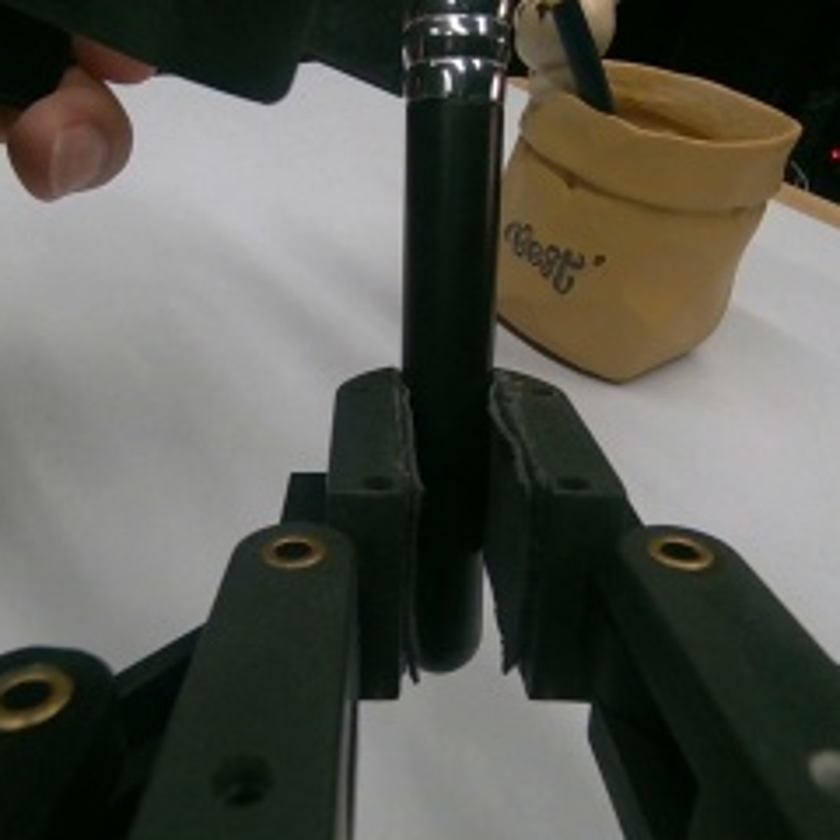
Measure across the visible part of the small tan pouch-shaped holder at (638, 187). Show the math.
Physical size ≈ 10.2 cm
Edges: (566, 363), (681, 74)
Apparent size = √((681 - 566)² + (363 - 74)²) = 311 px
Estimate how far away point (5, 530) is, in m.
0.17
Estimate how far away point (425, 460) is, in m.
0.09
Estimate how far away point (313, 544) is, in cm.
7.1
